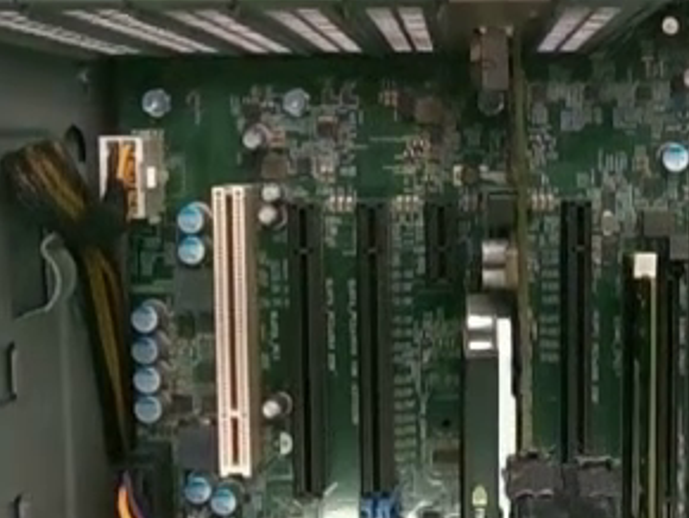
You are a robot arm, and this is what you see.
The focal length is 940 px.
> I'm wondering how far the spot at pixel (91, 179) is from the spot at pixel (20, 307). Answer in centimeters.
5.2
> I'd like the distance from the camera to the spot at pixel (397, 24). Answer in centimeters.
21.3
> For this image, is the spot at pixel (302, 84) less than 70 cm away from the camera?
yes
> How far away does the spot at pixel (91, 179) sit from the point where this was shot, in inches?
11.4
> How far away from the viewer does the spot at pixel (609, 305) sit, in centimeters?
28.1
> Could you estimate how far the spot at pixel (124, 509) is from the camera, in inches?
10.9
